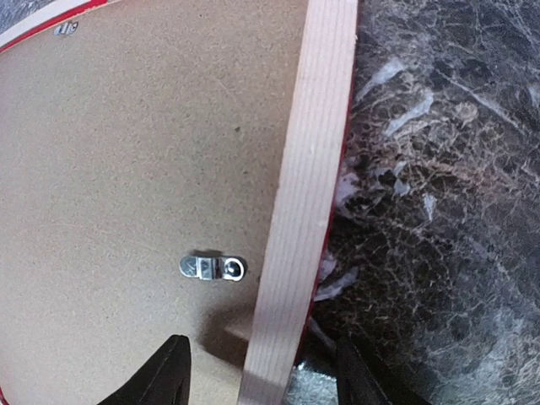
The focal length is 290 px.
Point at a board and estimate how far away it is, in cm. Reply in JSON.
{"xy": [319, 111], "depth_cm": 7.7}
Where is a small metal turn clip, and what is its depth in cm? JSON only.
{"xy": [228, 267], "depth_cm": 9.6}
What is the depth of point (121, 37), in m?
0.111
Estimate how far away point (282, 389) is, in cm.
8.3
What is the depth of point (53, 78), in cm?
12.9
